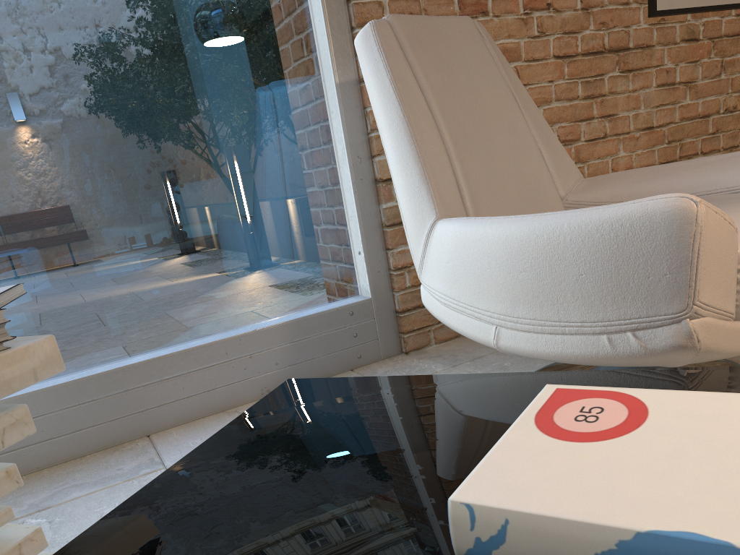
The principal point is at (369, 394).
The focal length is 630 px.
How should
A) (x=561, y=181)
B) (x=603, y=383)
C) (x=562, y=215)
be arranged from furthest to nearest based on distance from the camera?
(x=561, y=181), (x=562, y=215), (x=603, y=383)

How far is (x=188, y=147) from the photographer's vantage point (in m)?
1.83

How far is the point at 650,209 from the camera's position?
96cm

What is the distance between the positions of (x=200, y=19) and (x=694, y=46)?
6.43 feet

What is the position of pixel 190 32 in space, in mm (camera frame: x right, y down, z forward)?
(-503, -1015, 1766)

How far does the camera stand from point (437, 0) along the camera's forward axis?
6.49 feet

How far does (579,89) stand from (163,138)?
4.92 ft

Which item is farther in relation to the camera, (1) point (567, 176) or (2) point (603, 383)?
(1) point (567, 176)

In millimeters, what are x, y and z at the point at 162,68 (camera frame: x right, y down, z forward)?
(-577, -910, 1755)

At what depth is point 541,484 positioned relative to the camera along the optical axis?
495 mm

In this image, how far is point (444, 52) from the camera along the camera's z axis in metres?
1.65

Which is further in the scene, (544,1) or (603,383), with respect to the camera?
(544,1)

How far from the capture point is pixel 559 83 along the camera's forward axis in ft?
7.43

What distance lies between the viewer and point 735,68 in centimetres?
266

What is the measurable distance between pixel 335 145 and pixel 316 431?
1.48 meters

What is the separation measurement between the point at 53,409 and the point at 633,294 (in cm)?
153

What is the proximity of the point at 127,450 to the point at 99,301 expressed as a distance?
44 centimetres

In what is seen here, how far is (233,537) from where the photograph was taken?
1.99 feet

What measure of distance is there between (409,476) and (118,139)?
153 centimetres

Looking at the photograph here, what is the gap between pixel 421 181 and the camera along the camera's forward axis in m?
1.48

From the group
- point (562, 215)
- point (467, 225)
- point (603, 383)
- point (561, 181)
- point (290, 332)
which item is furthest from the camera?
point (290, 332)

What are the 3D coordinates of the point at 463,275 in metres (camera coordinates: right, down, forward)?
(0.20, -0.25, 1.34)

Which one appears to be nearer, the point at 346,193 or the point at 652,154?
the point at 346,193
